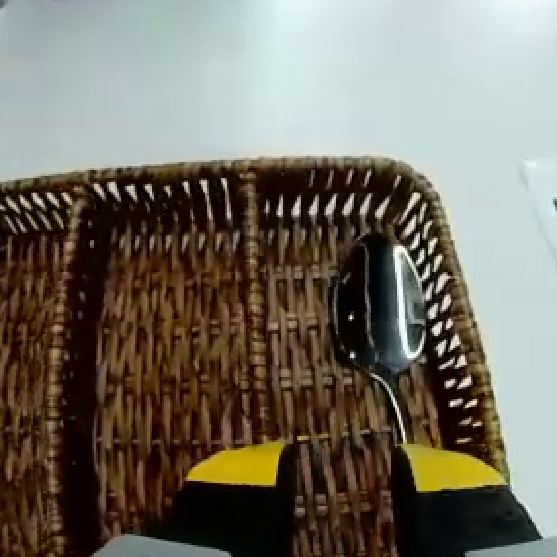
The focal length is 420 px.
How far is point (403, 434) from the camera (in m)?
0.168
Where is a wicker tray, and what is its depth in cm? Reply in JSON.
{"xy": [124, 323], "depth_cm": 17.5}
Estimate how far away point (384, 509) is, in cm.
15.3
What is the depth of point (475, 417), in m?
0.143
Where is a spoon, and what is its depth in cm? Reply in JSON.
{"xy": [376, 292], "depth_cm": 17.0}
